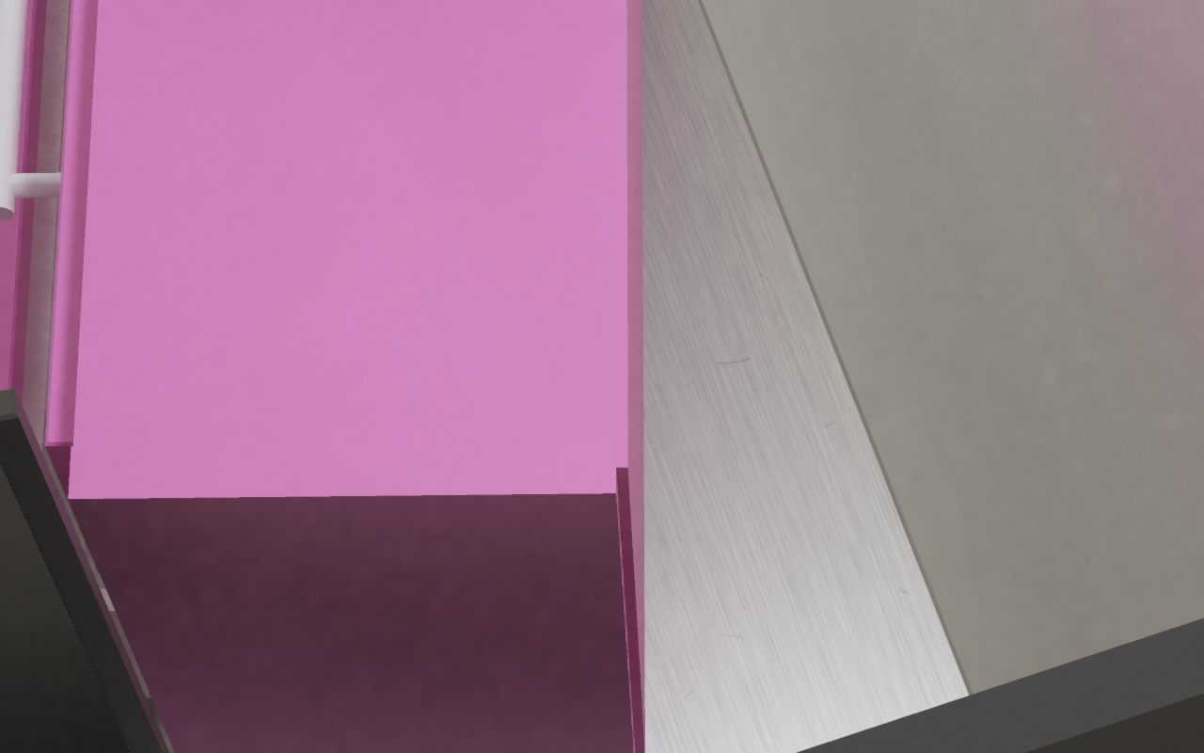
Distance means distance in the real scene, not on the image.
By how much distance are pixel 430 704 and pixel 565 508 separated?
190mm

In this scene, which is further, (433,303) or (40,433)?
(40,433)

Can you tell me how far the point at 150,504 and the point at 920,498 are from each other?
1137 mm

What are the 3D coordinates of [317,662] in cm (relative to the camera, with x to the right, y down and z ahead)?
(-9.4, 9.4, 129.6)

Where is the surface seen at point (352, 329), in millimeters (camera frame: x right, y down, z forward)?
(-75, -14, 1180)

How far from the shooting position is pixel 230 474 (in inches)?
45.74

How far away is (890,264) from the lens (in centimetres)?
212.1

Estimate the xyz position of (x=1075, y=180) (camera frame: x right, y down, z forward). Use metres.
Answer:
(0.198, -0.082, 1.648)

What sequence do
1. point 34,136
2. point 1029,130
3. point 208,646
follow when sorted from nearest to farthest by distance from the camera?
point 208,646, point 34,136, point 1029,130

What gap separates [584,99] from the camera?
1208 mm

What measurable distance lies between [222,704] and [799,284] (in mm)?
293

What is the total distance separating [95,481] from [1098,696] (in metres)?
0.305

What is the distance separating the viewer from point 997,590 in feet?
6.927

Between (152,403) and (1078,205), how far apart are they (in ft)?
1.949

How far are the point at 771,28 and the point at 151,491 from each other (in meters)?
1.142

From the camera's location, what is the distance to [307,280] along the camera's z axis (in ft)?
3.892

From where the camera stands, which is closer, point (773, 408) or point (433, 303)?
point (433, 303)

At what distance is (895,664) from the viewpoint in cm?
143.0

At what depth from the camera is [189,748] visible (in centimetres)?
138.2

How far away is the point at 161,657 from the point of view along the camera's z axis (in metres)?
1.292

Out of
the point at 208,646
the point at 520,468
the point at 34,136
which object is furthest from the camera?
the point at 34,136

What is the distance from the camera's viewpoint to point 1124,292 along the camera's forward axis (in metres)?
1.625

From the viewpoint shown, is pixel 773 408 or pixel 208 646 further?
pixel 773 408
